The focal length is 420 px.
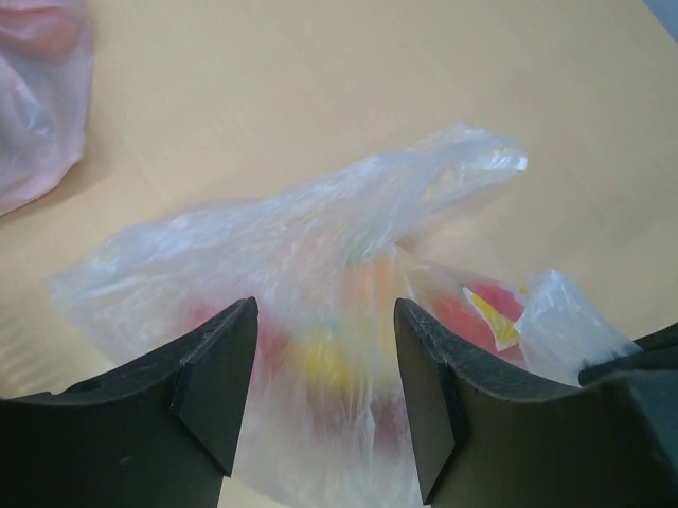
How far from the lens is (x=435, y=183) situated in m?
0.397

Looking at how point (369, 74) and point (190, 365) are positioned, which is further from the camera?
point (369, 74)

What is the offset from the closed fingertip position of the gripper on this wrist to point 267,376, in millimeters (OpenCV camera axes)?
(-50, 82, 190)

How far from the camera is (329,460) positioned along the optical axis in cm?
33.2

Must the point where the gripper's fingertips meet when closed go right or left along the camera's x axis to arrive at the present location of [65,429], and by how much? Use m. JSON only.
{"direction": "left", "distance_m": 0.026}

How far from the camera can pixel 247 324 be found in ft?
0.441

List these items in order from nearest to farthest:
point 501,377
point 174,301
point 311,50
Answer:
point 501,377 → point 174,301 → point 311,50

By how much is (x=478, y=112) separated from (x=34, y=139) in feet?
1.281

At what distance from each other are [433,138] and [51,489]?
41.1 centimetres

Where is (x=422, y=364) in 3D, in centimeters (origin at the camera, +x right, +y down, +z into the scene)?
(2.1, 2.6, 10.0)

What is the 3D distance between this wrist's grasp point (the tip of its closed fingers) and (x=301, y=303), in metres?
0.208

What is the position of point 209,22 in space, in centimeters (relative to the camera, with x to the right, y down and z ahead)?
(-12.2, -22.7, 40.2)

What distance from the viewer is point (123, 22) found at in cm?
39.0

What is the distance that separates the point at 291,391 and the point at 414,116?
0.284 meters

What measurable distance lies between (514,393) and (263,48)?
41.9 cm

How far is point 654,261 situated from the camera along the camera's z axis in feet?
1.371

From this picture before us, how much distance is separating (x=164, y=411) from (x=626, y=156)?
0.521 m

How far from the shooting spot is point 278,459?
1.078 feet

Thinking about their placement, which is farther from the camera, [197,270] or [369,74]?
[369,74]

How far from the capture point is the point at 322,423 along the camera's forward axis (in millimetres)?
337

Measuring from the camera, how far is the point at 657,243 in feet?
1.386

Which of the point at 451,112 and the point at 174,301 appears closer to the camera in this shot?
the point at 174,301

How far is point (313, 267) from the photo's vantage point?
36.2cm

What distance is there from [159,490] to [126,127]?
0.367 m

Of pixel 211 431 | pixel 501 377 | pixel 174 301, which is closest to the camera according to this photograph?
pixel 501 377

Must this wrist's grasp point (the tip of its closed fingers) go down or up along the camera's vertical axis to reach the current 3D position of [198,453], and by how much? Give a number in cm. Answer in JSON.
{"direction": "down", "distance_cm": 2.7}

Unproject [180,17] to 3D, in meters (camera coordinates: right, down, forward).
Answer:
(-0.149, -0.230, 0.399)
